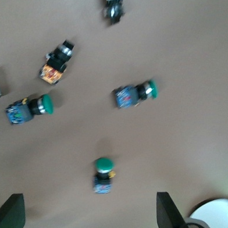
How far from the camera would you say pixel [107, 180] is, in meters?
0.490 m
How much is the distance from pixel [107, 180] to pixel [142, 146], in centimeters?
10.7 cm
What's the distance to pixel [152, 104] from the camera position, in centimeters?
47.2 cm
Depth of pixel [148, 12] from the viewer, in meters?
0.399 m
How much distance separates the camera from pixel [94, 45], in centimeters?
40.2 cm
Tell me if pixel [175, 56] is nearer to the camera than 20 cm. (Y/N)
N
